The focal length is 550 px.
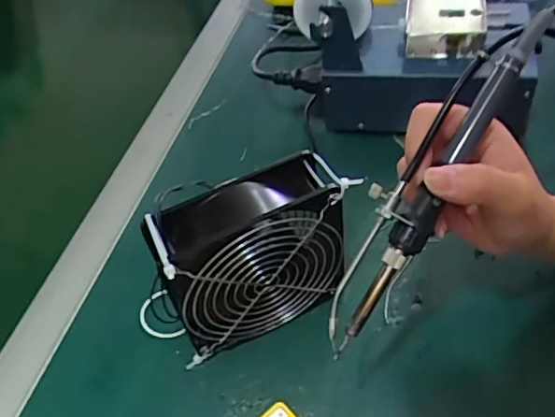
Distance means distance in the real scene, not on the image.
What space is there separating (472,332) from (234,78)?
1.103 feet

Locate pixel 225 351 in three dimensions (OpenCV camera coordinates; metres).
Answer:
(-0.038, 0.104, 0.398)

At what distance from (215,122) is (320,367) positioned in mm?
275

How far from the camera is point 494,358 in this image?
0.366 m

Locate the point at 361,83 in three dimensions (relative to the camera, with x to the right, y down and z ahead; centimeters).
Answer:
(7.2, -10.8, 47.3)

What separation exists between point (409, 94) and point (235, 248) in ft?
0.761

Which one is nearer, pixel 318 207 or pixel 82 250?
pixel 318 207

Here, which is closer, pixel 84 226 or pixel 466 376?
pixel 466 376

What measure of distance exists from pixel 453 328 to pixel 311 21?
0.847 ft

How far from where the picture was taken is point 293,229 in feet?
1.108

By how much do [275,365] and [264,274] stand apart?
80mm

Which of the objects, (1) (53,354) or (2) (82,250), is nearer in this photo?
(1) (53,354)

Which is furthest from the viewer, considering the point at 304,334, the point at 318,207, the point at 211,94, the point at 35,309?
the point at 211,94

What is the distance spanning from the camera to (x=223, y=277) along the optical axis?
0.335m

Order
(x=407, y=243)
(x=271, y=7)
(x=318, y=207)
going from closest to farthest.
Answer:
(x=407, y=243) → (x=318, y=207) → (x=271, y=7)

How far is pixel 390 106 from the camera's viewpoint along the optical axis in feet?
1.578

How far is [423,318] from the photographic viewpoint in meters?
0.400

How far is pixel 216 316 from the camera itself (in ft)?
1.192

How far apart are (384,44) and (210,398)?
1.064 ft

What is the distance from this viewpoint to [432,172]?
287mm

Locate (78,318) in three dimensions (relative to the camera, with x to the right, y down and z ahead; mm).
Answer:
(-159, 88, 438)

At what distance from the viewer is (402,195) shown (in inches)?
11.65

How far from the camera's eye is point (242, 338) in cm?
39.6
